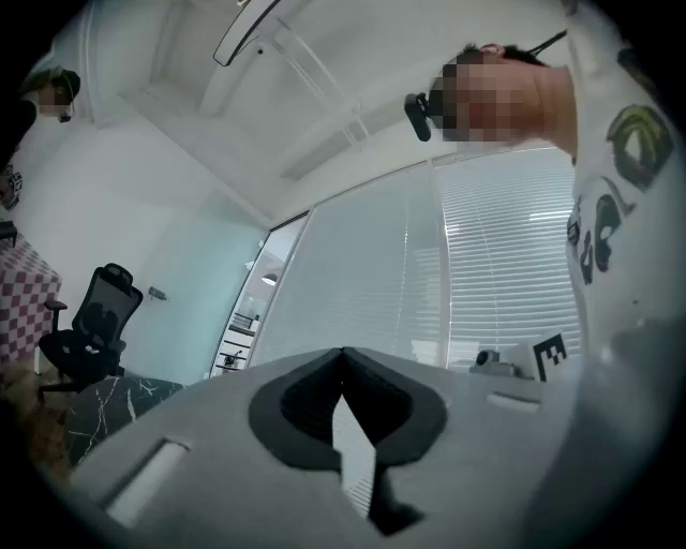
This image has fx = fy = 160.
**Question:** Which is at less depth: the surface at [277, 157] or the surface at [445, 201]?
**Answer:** The surface at [445, 201] is closest.

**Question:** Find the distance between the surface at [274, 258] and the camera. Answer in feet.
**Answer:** Close to 8.7 ft.

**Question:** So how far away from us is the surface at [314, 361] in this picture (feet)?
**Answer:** 0.3 ft.

